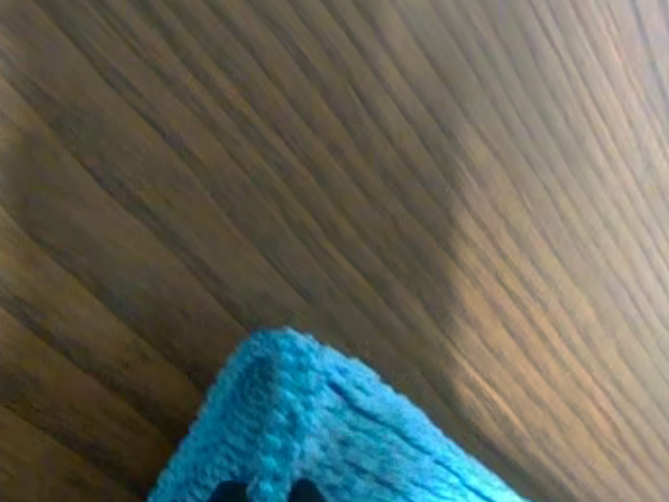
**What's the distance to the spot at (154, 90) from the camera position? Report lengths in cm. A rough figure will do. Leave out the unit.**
9

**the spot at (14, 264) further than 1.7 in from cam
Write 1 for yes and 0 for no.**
1

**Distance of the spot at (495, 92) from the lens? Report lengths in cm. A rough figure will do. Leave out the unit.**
14

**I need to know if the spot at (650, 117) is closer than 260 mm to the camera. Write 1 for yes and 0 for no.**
1

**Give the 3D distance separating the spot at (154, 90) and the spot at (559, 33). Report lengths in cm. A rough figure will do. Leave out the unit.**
10

